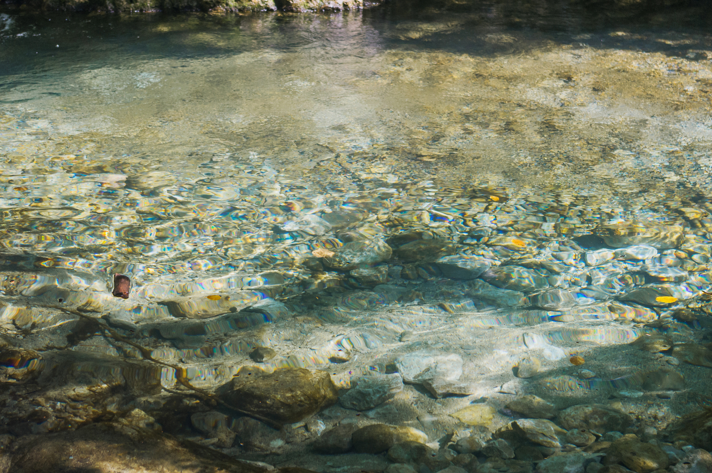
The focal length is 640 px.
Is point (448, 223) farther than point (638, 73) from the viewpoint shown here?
No

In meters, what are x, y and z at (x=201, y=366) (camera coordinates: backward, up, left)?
(-2.44, -0.49, 0.58)

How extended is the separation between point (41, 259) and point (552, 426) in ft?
7.44

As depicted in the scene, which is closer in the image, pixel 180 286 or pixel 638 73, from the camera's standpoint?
pixel 180 286

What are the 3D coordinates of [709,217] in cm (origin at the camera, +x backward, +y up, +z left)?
(-321, 10, -175)

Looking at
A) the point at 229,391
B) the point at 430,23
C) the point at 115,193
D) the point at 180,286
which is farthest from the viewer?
the point at 430,23

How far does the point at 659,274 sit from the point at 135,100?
3.65m

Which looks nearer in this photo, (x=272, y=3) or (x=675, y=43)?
(x=675, y=43)

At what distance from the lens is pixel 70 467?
6.02 feet

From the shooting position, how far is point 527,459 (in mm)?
2018

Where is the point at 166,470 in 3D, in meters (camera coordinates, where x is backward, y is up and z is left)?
(-1.88, -0.67, 0.55)

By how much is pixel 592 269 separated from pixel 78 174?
9.07 feet

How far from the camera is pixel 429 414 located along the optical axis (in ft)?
7.45

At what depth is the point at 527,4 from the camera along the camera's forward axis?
7805 mm

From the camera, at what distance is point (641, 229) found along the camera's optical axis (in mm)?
3145

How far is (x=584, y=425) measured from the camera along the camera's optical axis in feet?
7.10

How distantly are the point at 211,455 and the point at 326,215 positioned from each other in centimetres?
155

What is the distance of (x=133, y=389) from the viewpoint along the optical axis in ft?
7.45

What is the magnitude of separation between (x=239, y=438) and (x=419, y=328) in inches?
34.1

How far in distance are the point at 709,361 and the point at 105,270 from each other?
2500 mm

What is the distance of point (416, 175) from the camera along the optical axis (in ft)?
12.0

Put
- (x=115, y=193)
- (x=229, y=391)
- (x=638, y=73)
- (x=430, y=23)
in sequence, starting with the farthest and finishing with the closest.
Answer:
1. (x=430, y=23)
2. (x=638, y=73)
3. (x=115, y=193)
4. (x=229, y=391)

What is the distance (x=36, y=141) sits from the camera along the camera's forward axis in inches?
158
